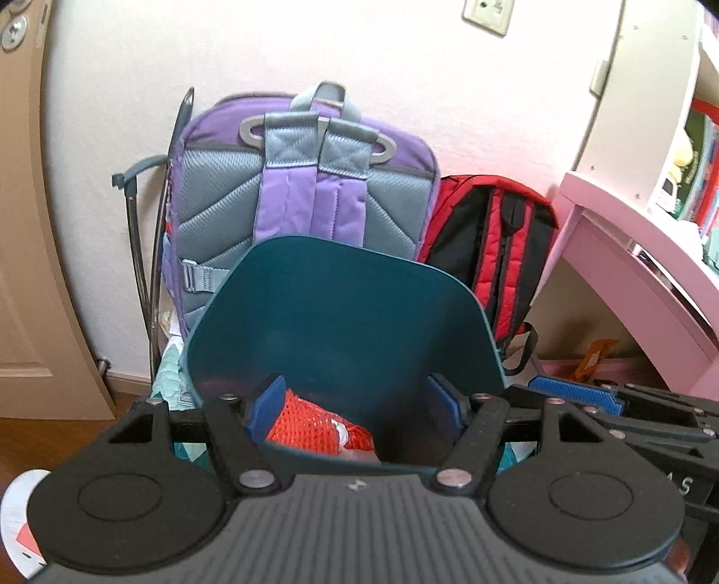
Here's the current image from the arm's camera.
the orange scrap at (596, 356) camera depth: 78 centimeters.
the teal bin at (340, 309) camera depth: 37 centimeters.
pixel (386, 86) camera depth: 44 centimeters.
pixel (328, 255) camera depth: 34 centimeters.
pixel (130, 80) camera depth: 35 centimeters.
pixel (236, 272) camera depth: 26 centimeters.
